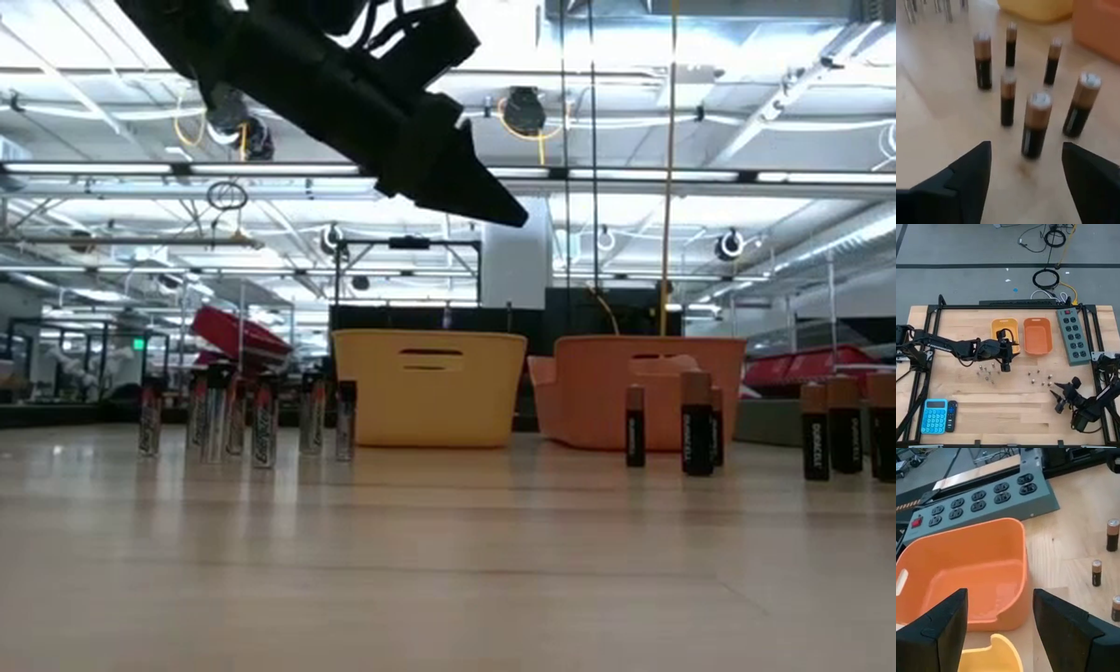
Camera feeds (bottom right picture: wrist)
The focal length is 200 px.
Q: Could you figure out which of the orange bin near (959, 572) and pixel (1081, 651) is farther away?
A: the orange bin near (959, 572)
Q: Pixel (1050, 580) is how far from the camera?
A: 11.5 in
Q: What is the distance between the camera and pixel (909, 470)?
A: 152.2 in
